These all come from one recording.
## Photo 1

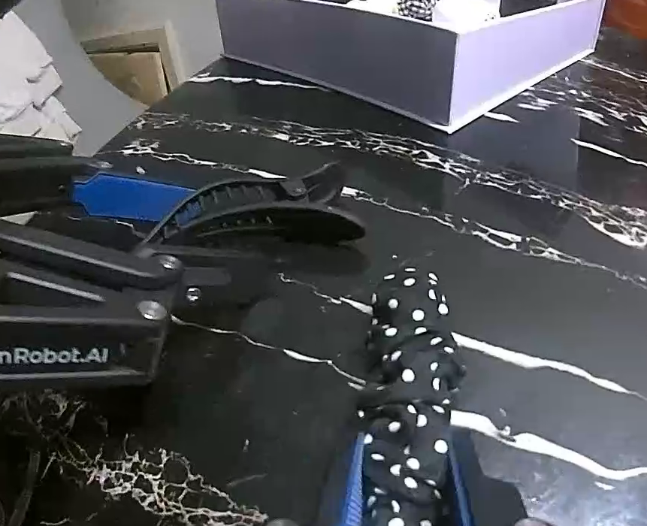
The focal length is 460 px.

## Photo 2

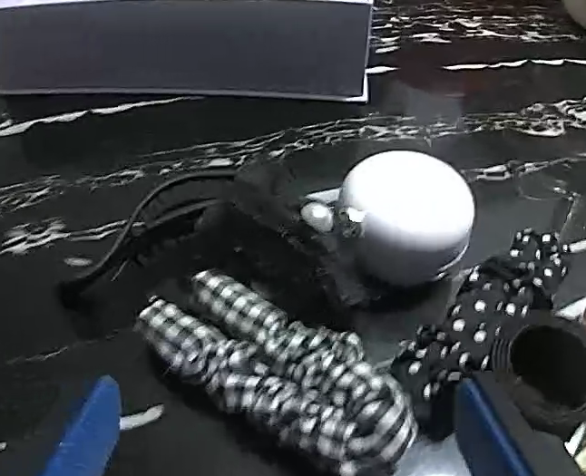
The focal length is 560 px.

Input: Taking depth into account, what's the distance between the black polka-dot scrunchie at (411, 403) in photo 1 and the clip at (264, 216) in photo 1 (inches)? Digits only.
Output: 3.5
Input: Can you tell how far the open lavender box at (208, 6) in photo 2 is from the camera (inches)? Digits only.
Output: 10.2
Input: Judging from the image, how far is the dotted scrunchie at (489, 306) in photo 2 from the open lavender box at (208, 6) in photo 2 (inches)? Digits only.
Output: 7.6
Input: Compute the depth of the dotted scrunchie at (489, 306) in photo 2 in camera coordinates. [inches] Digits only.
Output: 6.8
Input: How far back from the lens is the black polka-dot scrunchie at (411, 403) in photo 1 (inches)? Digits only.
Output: 4.4
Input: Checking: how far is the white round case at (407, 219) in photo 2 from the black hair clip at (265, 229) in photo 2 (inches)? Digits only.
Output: 1.9
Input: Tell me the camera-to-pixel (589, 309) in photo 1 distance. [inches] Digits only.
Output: 5.8
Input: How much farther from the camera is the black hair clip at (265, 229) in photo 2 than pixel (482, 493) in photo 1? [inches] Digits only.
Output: 4.2
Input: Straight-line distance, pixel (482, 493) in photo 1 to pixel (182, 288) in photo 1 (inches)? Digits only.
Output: 3.8
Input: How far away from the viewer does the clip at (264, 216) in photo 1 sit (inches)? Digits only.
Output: 6.6
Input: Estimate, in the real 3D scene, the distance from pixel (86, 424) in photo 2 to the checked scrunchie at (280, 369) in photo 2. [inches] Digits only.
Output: 2.9
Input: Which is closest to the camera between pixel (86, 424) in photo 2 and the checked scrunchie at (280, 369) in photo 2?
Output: pixel (86, 424) in photo 2
